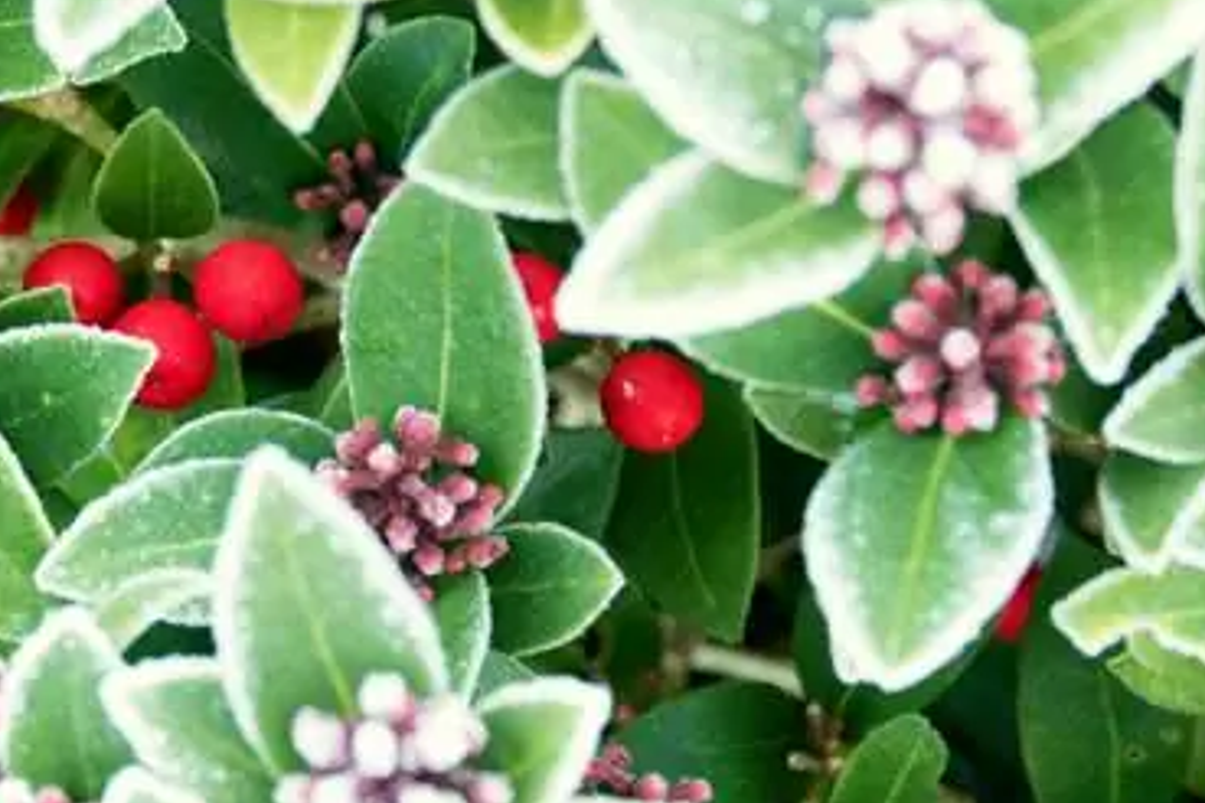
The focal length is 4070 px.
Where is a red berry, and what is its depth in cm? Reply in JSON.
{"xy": [171, 354], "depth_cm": 52.8}
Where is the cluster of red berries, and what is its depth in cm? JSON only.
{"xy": [171, 324], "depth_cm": 53.1}
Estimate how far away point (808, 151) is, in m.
0.434
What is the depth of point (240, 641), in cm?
43.7
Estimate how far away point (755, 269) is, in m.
0.432
